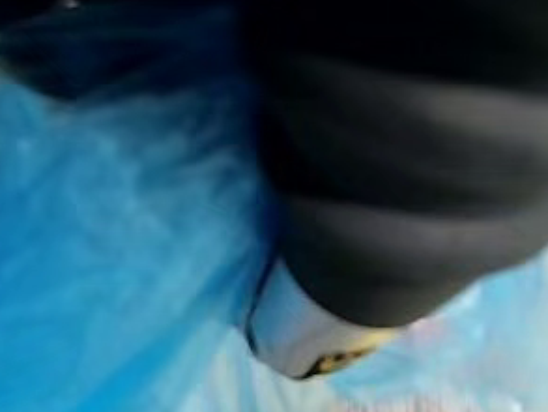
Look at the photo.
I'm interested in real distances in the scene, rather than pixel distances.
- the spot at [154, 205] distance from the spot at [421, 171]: 48 mm
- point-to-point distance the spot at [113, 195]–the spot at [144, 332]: 25 mm
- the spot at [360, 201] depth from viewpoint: 72 mm
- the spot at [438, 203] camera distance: 70 mm
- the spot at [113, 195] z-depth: 96 mm
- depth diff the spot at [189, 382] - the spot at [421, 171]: 42 mm
